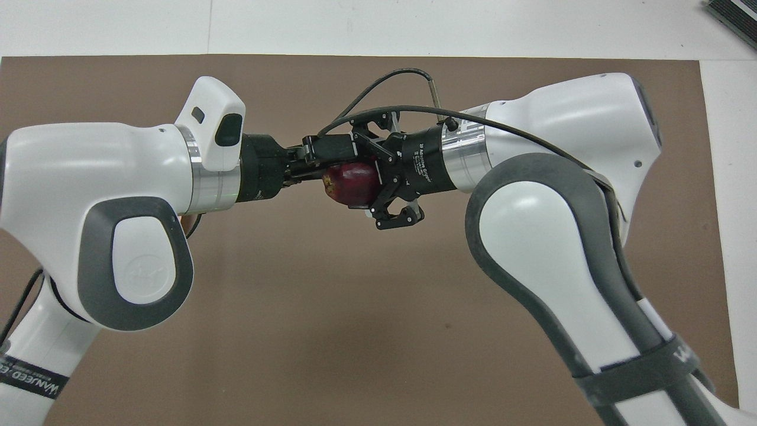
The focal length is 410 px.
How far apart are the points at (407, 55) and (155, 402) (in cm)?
91.2
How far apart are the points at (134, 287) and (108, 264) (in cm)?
2.7
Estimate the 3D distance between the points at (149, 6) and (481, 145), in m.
0.94
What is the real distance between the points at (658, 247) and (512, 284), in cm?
78.4
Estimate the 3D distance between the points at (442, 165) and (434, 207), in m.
0.45
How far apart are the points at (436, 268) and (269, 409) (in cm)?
44.5
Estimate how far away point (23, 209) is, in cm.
29.8
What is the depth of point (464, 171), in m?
0.41
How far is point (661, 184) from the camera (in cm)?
89.3
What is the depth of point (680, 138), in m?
0.91
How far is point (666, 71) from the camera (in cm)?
93.0
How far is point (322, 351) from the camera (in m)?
0.84
